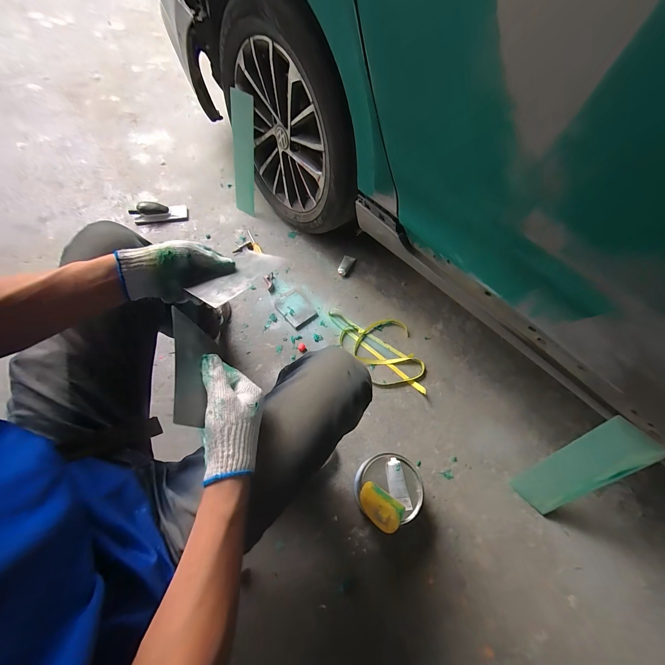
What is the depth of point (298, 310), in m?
0.963
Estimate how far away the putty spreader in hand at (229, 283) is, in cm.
40.1
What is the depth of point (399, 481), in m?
0.644
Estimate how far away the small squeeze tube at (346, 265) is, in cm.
107.6
